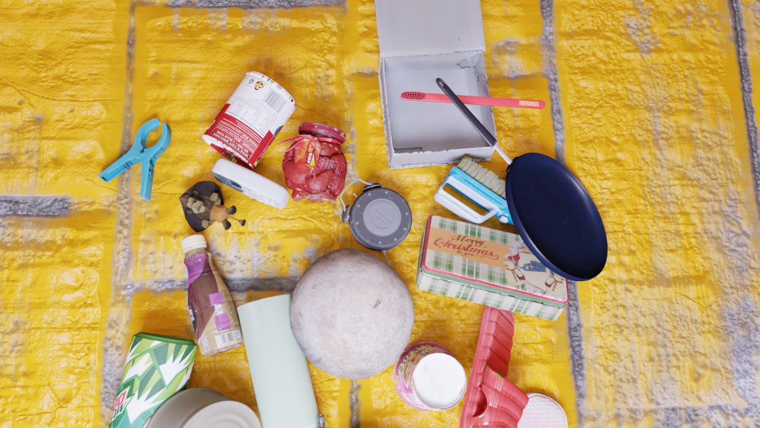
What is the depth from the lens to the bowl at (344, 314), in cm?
72.4
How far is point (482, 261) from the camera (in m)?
0.737
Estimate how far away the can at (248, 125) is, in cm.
79.5
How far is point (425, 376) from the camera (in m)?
0.673
